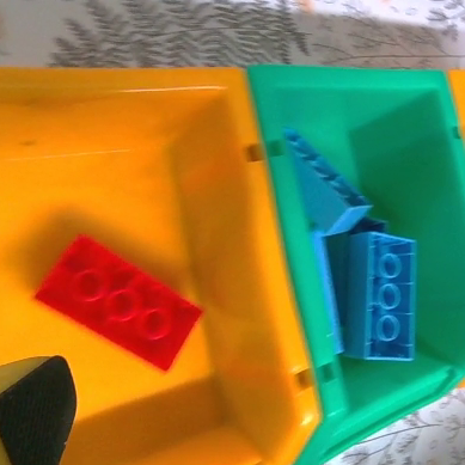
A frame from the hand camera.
(1) If this image is rotated 90 degrees counterclockwise, would the dark red lego at pixel <92, 286> end up below or above the gripper?
Solution: Below
(2) A person stands in front of the camera, facing it. Which of their hands, right or left, is farther from the dark red lego at pixel <92, 286>?
Solution: Left
(3) Which way, right or left, is the wrong direction to pan the camera to centre the blue brick at pixel <379, 331>?
Solution: Left
